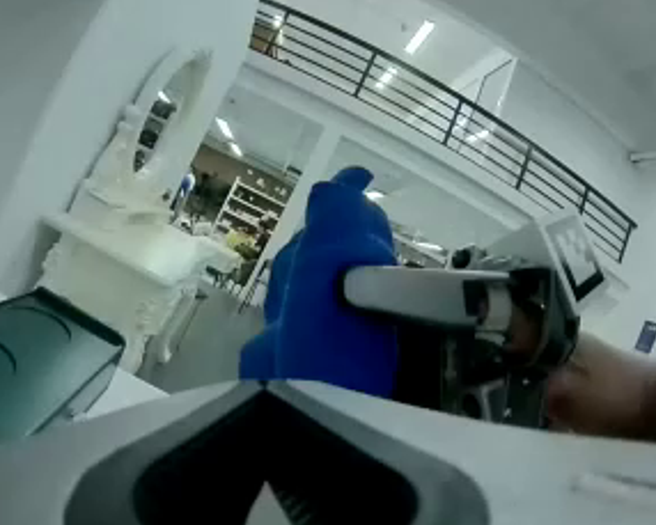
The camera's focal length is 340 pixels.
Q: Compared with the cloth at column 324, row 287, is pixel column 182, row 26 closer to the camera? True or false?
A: False
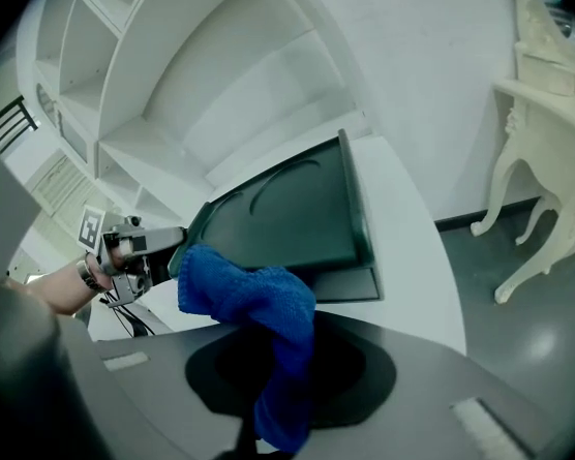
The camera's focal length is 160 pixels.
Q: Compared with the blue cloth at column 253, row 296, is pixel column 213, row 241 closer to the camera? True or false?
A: False
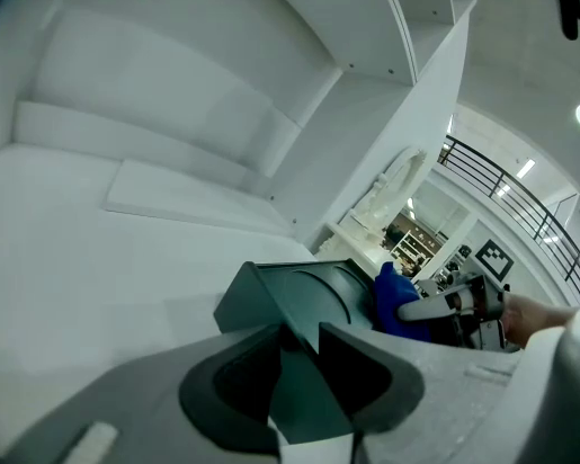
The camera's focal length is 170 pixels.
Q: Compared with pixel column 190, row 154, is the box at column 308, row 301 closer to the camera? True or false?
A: True
